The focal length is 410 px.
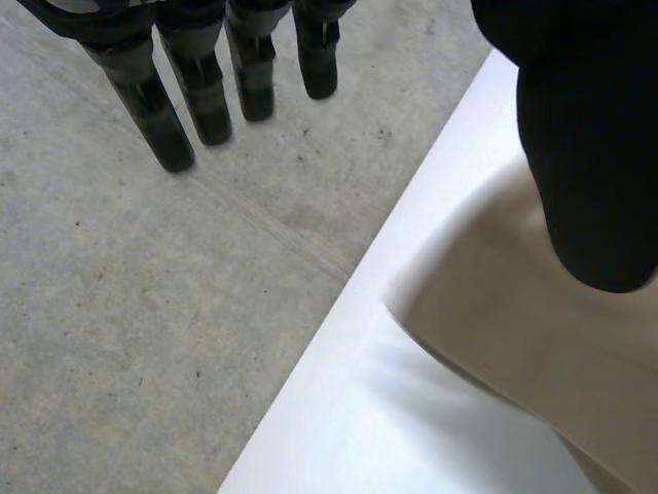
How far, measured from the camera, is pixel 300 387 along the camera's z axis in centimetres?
46.2

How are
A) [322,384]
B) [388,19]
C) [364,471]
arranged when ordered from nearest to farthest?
1. [364,471]
2. [322,384]
3. [388,19]

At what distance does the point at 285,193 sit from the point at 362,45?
0.263 m

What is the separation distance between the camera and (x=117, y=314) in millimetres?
475

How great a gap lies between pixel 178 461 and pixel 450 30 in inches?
29.38

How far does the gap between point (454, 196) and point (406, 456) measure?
265mm

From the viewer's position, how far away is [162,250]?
1.627 feet

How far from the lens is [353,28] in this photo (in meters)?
0.604

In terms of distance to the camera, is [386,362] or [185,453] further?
[185,453]

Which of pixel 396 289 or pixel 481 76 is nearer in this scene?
pixel 396 289

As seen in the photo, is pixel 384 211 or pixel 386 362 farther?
pixel 384 211

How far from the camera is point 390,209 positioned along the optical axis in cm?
59.7

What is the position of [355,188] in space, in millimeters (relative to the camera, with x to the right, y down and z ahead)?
(36, -89, 583)

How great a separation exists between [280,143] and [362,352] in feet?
1.038

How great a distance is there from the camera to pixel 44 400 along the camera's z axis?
0.445 m

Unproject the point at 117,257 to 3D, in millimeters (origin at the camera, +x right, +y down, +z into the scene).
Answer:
(-254, 9, 480)

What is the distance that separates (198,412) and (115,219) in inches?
10.04

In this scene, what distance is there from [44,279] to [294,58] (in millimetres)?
426

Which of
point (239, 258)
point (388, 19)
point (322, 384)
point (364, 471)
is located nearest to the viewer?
point (364, 471)

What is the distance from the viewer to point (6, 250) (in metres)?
0.446

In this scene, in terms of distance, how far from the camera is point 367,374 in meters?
0.339

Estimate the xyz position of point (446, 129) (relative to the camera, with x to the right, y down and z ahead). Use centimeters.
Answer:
(17.8, -18.5, 61.5)

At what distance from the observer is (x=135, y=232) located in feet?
1.602
